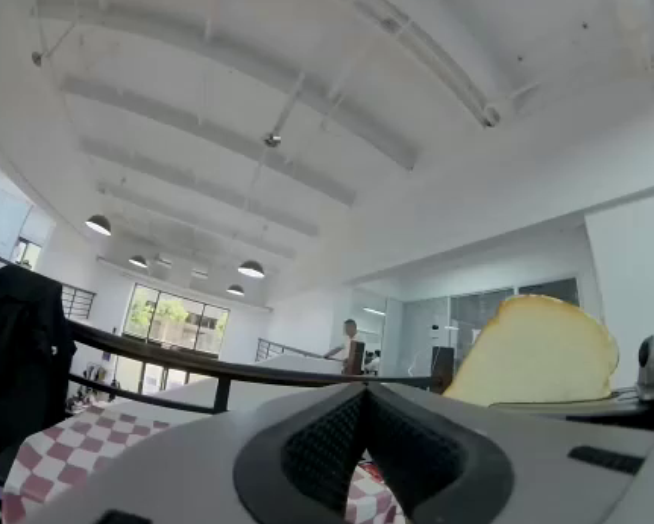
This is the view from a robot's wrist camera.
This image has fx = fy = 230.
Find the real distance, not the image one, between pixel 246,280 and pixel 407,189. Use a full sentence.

The distance separating pixel 246,280 and pixel 407,189 is roughly 6.51 m.

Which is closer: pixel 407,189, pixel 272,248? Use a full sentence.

Looking at pixel 407,189 and pixel 272,248, what sits nearer the lens is pixel 407,189.

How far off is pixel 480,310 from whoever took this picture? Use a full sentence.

Relative to the camera, pixel 480,310 sits at a depth of 3.33 m.

